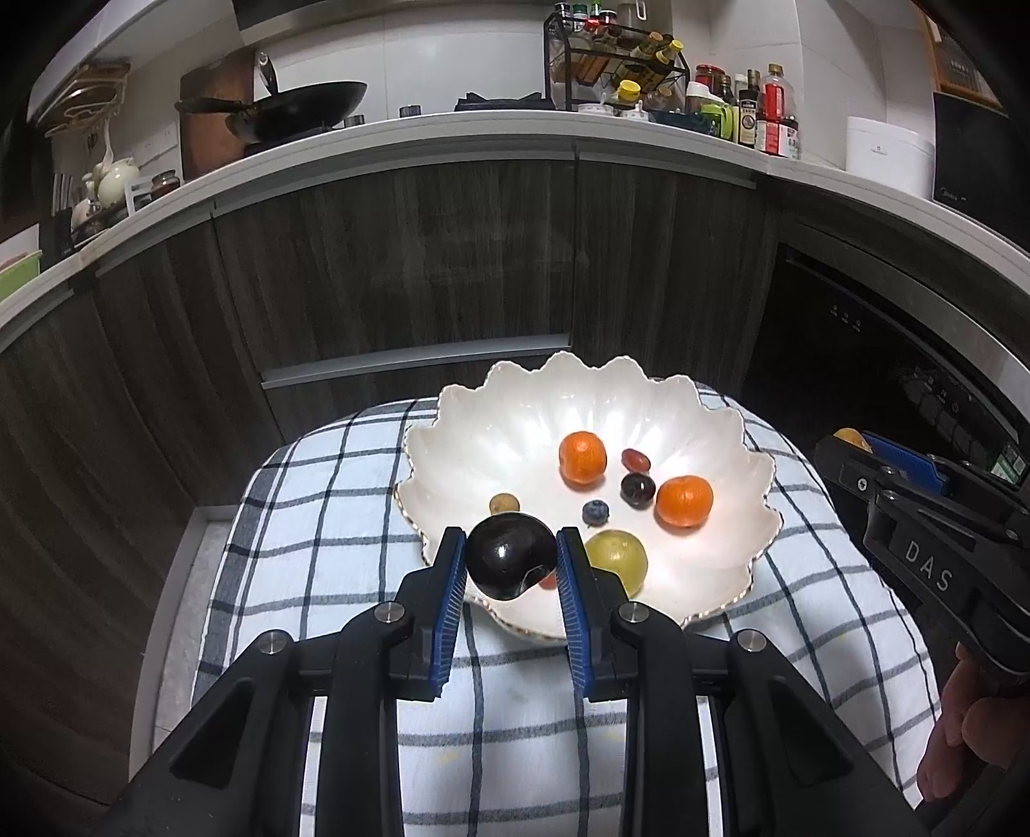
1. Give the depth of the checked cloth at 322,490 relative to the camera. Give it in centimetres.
Approximately 33.5cm.
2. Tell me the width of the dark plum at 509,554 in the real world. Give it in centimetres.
Approximately 2.8cm.
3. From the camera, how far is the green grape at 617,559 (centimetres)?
Maybe 23.1cm.
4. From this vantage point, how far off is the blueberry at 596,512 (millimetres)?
The depth is 295mm.
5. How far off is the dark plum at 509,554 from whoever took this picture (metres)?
Looks like 0.110m.
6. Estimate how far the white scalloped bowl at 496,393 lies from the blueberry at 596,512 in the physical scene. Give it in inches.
I'd say 5.7in.
